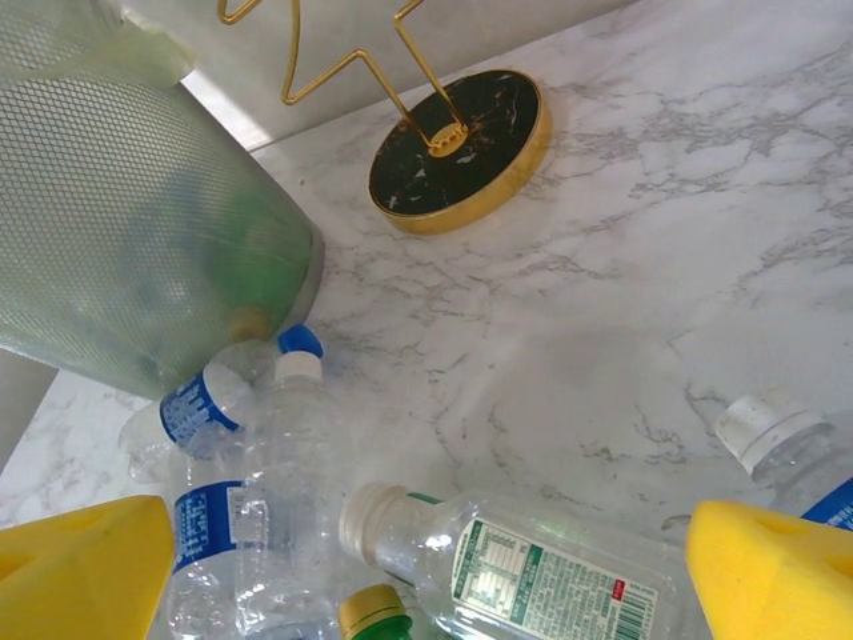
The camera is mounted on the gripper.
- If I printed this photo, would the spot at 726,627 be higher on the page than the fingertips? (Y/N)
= N
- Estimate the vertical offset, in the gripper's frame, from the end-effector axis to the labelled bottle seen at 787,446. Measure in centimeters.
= down 4.1
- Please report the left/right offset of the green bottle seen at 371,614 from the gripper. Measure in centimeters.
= left 2.6
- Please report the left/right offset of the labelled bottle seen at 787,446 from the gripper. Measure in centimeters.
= right 12.3
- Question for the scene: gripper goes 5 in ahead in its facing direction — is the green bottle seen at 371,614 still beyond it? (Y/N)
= N
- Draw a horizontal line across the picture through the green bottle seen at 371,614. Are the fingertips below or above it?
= above
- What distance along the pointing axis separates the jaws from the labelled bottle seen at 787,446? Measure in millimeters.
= 77
